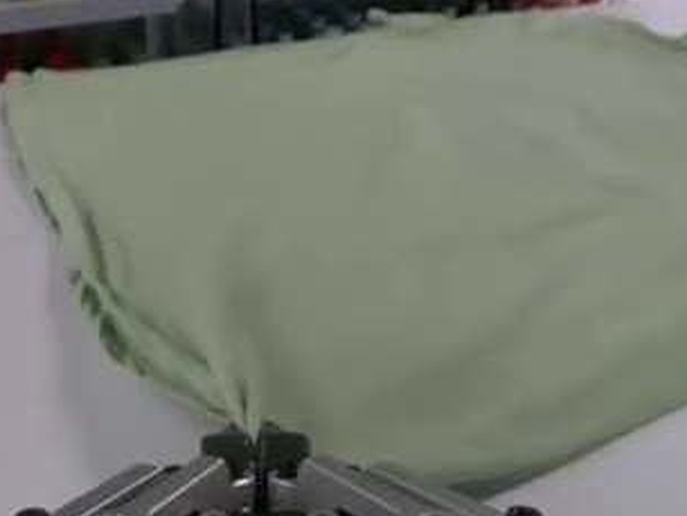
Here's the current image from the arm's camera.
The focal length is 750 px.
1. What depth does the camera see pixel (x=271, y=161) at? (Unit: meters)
Depth: 0.456 meters.
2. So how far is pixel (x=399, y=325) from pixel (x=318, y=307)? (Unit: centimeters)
The distance is about 3.6 centimeters.
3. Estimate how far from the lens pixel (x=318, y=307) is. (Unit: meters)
That's 0.338 meters.
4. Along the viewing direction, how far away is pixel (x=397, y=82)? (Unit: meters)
Roughly 0.572 meters.
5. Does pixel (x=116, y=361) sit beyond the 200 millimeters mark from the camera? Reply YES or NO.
YES
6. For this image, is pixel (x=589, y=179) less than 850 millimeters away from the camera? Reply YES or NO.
YES
